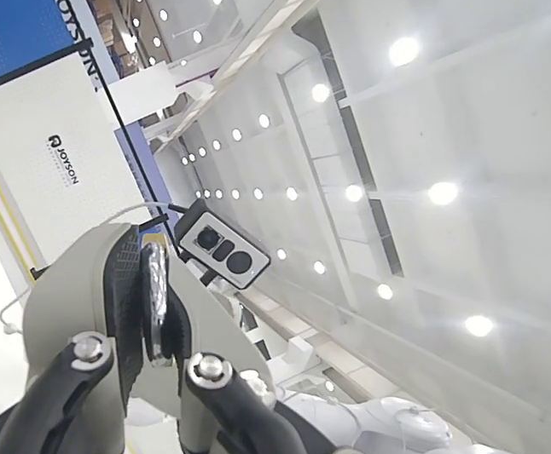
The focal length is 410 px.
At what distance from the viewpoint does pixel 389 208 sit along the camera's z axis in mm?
5665

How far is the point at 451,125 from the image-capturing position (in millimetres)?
4273

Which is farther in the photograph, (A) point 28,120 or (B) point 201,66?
(B) point 201,66

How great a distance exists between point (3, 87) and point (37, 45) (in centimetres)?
32.0

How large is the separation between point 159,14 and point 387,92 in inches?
207.69

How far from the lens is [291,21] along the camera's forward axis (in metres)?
5.618

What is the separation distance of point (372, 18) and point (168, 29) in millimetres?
4554

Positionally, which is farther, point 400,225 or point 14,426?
point 400,225

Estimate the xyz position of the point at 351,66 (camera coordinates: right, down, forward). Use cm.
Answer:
(83.4, -182.2, 520.8)

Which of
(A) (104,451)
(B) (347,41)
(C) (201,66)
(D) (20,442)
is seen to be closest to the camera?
(D) (20,442)

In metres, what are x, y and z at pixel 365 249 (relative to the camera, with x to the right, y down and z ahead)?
(1.263, 0.347, 6.455)

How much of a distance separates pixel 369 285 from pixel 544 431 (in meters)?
2.693

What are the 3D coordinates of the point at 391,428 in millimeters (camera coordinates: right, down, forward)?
(174, 303, 648)

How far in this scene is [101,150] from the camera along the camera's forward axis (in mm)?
2316

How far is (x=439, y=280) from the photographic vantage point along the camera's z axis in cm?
535.8

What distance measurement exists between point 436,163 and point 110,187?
11.183ft

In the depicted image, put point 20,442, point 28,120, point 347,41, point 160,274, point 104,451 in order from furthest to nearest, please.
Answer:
point 347,41 > point 28,120 > point 160,274 > point 104,451 > point 20,442

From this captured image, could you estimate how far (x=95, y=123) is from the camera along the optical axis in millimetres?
2297

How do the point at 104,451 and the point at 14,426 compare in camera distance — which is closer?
the point at 14,426

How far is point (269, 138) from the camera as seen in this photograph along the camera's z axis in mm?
7588

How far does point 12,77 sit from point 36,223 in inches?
34.60

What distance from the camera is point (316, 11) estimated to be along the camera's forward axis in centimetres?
534.0

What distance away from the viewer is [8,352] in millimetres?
479
